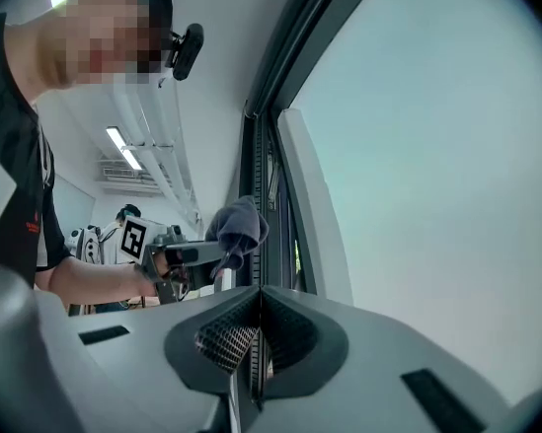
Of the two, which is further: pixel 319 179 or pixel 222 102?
pixel 222 102

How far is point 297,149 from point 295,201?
0.458 feet

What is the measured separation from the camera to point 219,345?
6.3 centimetres

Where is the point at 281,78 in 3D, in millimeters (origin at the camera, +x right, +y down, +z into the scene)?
(30, -350, 298)

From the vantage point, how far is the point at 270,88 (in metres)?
0.29

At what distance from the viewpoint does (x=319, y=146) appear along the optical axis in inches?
12.42

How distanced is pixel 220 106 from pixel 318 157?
1.410ft

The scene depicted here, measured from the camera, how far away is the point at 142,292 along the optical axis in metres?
0.20

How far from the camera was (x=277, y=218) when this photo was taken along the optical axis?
351 millimetres

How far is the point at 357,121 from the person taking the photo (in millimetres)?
218

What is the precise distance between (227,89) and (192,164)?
55.4 centimetres

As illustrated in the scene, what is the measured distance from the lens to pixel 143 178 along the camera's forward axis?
2655 millimetres

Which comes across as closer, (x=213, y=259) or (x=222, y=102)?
(x=213, y=259)

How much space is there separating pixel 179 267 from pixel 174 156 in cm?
114.8

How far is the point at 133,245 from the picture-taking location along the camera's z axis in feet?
0.59

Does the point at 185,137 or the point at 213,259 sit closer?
the point at 213,259

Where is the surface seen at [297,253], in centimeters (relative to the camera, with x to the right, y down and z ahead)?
(6.2, 8.7, 33.8)
